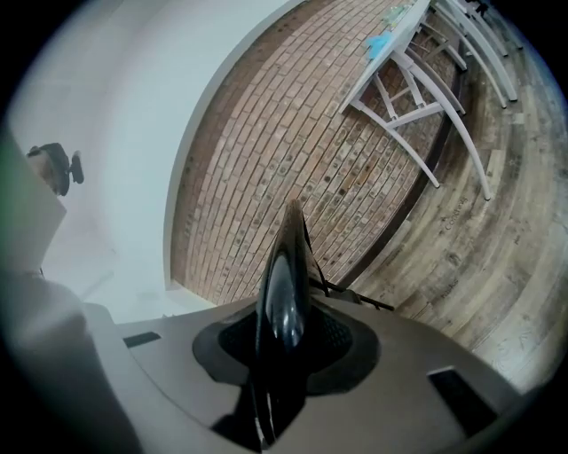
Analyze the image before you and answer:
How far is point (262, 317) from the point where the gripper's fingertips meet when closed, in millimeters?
28

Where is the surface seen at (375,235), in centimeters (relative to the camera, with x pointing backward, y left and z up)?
(-78.0, -57.8, -4.2)

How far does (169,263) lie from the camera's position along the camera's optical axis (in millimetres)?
944

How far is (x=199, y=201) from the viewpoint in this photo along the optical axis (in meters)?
0.779

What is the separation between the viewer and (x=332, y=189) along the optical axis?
27.61 inches

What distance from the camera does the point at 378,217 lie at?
737 mm

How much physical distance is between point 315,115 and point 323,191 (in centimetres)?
41.4

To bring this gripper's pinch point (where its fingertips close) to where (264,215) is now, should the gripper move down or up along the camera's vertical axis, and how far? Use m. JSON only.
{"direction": "up", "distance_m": 0.131}

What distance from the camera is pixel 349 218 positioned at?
2.473 feet

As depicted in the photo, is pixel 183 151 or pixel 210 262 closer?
pixel 183 151

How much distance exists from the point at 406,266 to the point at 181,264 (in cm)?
165.6

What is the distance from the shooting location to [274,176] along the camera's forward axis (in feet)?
2.298

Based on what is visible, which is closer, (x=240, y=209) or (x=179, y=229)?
(x=240, y=209)

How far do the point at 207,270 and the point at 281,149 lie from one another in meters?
1.054

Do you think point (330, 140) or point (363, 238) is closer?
point (330, 140)

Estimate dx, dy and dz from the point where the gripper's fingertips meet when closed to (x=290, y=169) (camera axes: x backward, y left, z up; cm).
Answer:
(-57.4, -2.6, 37.0)

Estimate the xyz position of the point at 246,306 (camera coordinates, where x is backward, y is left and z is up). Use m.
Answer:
(-0.084, 0.028, -0.054)

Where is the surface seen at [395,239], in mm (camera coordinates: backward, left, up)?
(-727, -699, -70)

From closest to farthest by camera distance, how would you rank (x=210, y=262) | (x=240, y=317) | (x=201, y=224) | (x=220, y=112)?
(x=240, y=317)
(x=220, y=112)
(x=201, y=224)
(x=210, y=262)

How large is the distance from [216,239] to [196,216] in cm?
21.1

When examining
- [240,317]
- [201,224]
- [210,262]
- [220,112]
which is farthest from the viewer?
[210,262]

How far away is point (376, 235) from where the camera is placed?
2.558ft

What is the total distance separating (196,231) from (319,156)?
0.946 meters

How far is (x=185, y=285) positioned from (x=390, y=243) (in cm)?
181.7

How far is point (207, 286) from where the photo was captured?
106.5cm

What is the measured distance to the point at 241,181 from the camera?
720 millimetres

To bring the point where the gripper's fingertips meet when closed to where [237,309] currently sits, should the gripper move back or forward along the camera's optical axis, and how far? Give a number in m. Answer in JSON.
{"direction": "back", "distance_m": 0.028}
